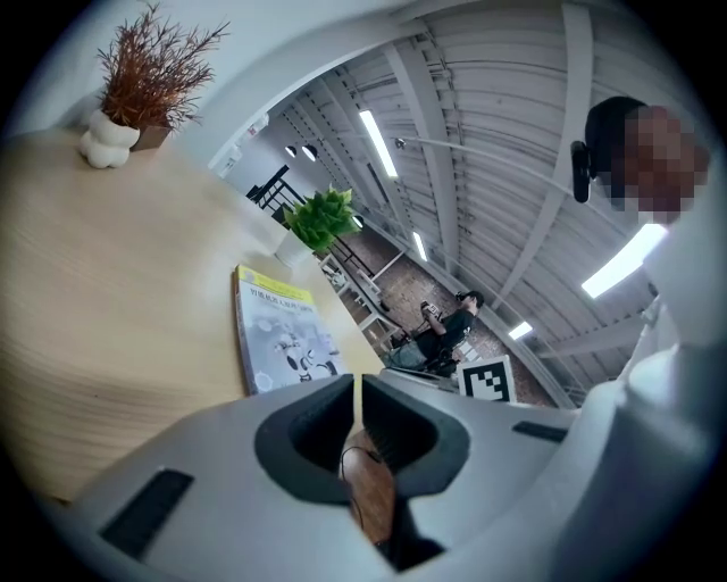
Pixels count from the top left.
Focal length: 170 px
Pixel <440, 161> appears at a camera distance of 75.9 inches.
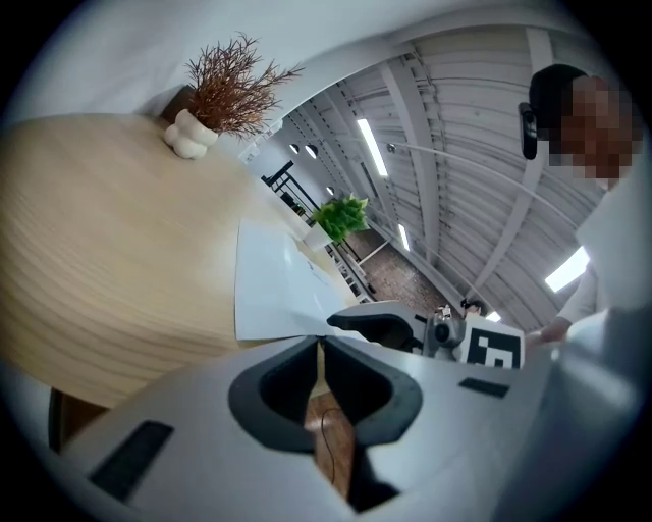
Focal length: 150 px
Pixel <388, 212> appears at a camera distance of 176.1 inches.
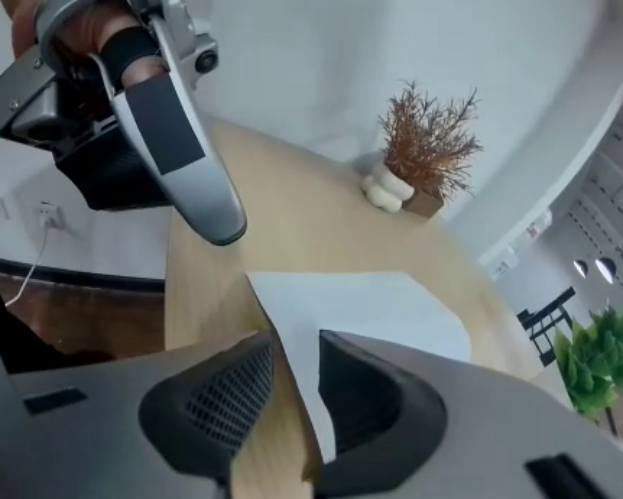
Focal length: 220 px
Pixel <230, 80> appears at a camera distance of 12.9 inches.
